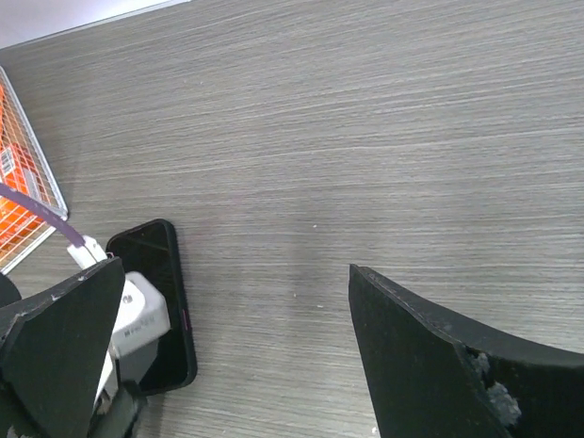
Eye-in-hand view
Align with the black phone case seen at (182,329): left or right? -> left
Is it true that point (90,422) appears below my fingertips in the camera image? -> yes
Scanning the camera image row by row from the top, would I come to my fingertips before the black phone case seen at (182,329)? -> yes
